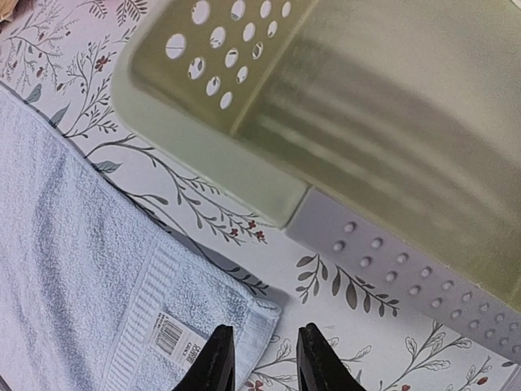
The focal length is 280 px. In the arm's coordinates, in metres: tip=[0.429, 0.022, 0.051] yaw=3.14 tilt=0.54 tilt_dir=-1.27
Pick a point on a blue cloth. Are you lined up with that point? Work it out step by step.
Blue cloth: pixel (89, 269)
Spot straight below the gripper: (280, 301)
Offset right in the picture ~ -0.130 m
Offset up in the picture ~ 0.009 m
Picture right, in the arm's axes = (cos(yaw), sin(yaw)) = (cos(3.14), sin(3.14)) = (-1.000, 0.002)
Picture up, in the arm's axes = (-sin(yaw), cos(yaw)) = (-0.002, -1.000)
Move = offset right * picture right + offset up * picture up = -0.130 * (-1.000, 0.002) + 0.009 * (-0.002, -1.000) = (0.130, -0.009) m
Target = tip + move = (0.429, 0.022) + (0.130, -0.009) = (0.559, 0.013) m
Length of the move = sqrt(0.130**2 + (-0.009)**2) = 0.130 m
Lined up (within 0.02 m)? 0.130 >= 0.02, so no
